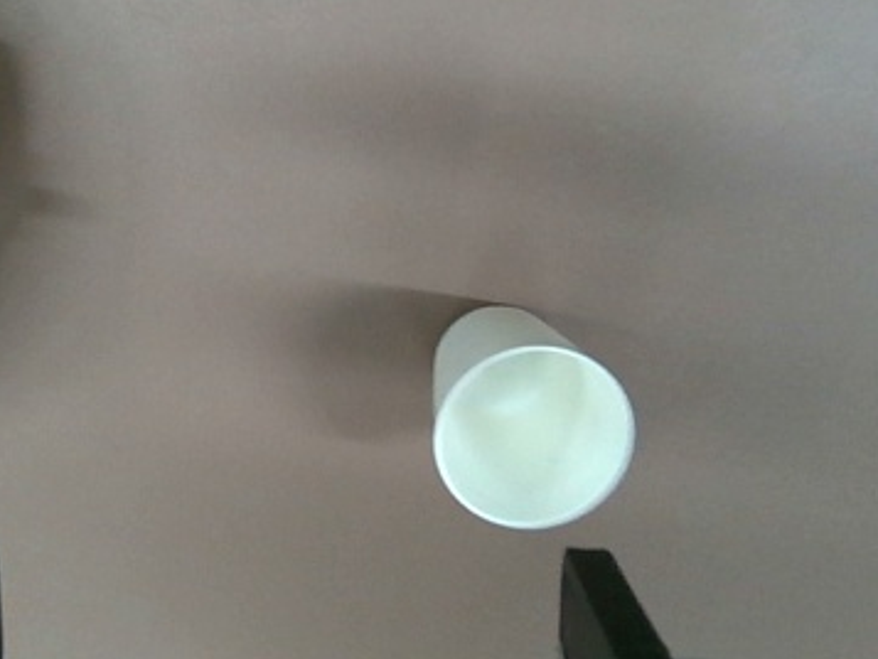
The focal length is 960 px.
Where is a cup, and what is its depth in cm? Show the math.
Pixel: (559, 463)
Endpoints: (436, 418), (633, 418)
Size in pixels = 633 - 436 = 197 px
Physical size ≈ 7.6 cm
Depth = focal length · physical size / size in pixels = 960 · 7.6 / 197 = 37.0 cm
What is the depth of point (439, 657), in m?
0.489
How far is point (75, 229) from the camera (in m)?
0.428
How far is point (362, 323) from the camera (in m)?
0.443
